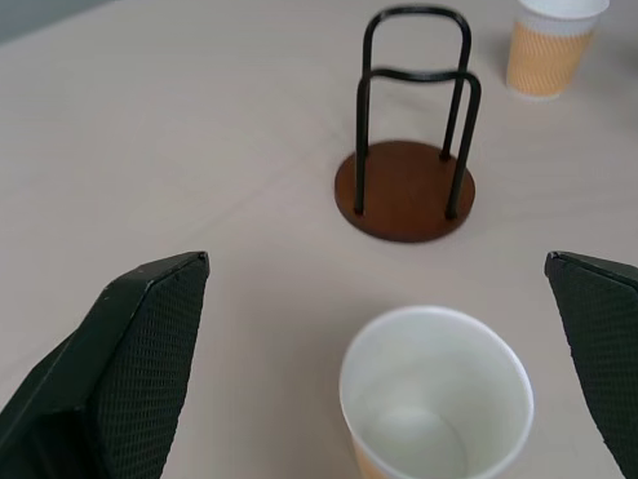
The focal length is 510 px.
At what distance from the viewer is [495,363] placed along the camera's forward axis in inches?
8.47

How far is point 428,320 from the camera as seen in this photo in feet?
0.74

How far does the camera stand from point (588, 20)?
1.281ft

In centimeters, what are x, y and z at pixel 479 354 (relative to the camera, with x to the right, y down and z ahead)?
(6.9, 5.0, 22.0)

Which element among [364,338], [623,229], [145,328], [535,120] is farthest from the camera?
[535,120]

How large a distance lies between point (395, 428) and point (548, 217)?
19.5cm

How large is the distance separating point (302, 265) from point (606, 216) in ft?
0.73

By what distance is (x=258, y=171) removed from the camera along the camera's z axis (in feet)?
1.36

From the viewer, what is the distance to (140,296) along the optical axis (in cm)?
7.4

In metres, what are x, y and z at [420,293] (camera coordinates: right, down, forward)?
(0.065, 0.035, 0.330)

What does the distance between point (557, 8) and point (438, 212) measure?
225mm

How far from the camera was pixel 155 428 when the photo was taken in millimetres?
76

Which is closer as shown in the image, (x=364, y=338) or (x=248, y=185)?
(x=364, y=338)

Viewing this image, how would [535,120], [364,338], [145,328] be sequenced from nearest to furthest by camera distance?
1. [145,328]
2. [364,338]
3. [535,120]

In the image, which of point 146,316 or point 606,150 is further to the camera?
point 606,150

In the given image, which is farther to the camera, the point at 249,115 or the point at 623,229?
the point at 249,115

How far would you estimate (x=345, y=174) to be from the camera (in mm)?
396

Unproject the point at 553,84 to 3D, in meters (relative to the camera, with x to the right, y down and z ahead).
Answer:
(0.206, -0.137, 0.441)

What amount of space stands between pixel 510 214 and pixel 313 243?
0.477 ft

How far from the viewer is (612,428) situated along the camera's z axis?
8.1 cm

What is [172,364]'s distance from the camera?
0.08 metres
